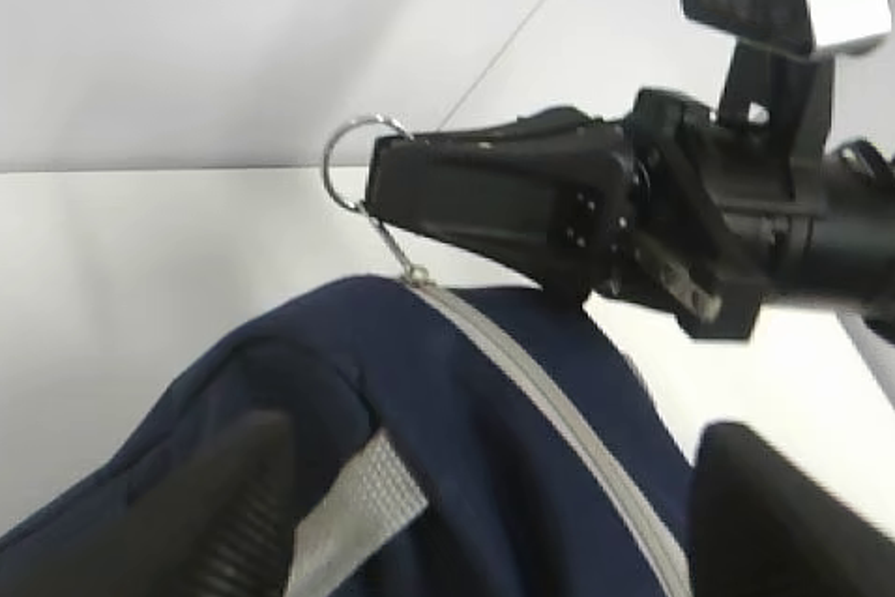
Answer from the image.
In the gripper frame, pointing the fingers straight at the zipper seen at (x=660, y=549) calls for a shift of 4 centimetres to the right and 7 centimetres down.
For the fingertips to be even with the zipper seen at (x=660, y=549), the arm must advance 8 centimetres.
